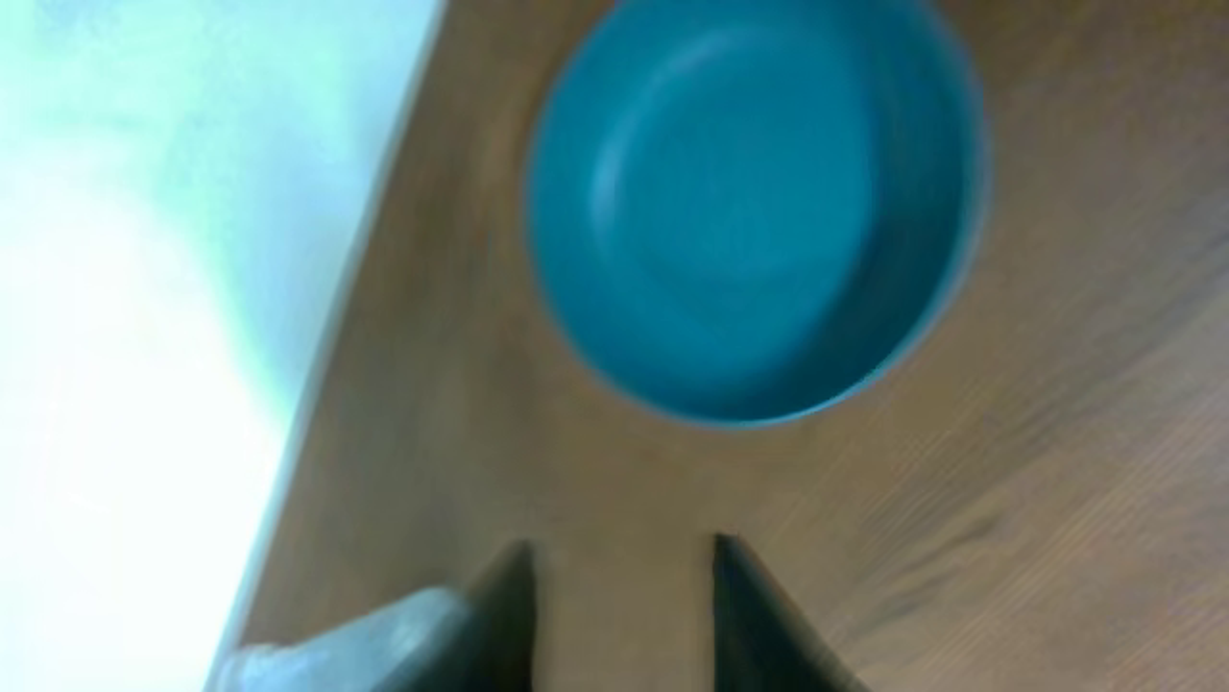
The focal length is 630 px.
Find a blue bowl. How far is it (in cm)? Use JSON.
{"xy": [757, 185], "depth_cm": 30.7}
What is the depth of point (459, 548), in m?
0.439
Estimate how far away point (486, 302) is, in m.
0.403
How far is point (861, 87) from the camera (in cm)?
27.9
